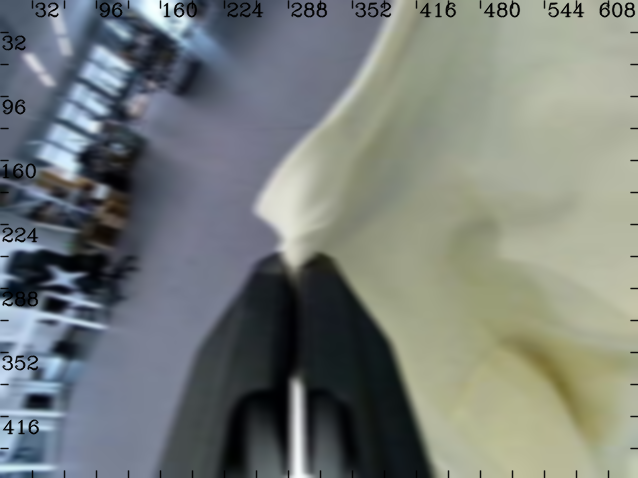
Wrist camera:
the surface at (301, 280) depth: 73 mm
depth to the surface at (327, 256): 73 mm
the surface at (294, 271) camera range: 74 mm
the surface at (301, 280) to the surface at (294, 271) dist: 3 mm
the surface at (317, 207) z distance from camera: 76 mm
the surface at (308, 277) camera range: 72 mm
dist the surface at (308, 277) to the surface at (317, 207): 18 mm
